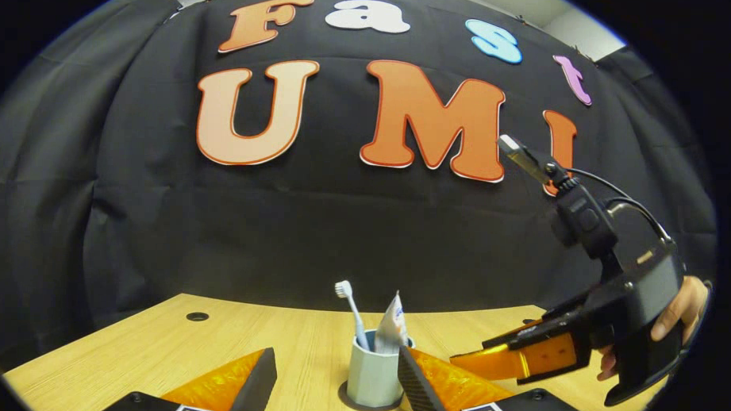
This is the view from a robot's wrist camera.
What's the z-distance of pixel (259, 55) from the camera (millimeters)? 563 mm
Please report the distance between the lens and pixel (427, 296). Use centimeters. 63.0 cm
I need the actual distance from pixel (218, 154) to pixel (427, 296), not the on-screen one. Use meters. 0.694 m
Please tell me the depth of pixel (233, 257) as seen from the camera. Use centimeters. 56.8 cm
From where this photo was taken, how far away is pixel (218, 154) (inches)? 21.4 in
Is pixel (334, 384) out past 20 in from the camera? No
